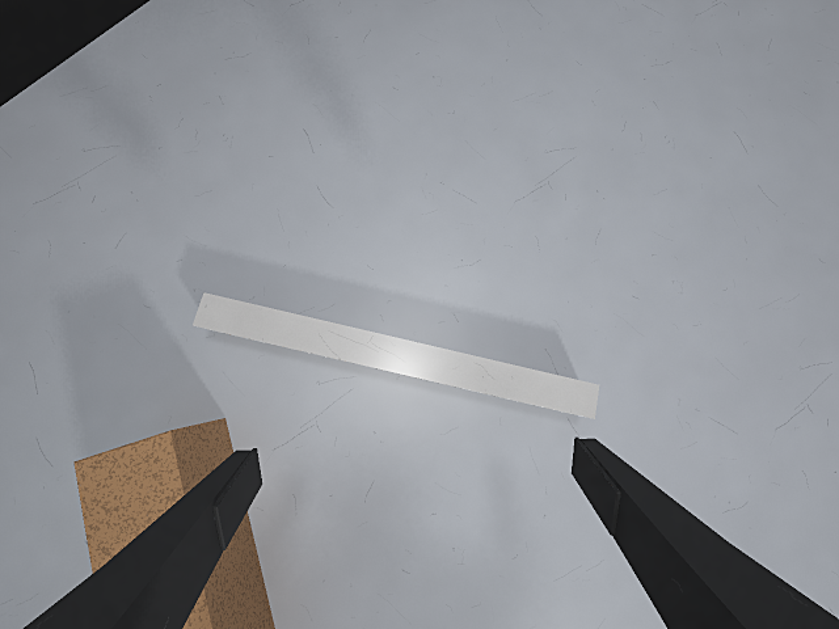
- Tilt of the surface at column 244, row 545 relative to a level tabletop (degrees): 90
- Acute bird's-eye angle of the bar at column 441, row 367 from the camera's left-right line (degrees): 13
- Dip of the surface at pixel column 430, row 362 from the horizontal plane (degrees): 0
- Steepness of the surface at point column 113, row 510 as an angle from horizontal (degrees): 0
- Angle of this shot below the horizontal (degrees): 80
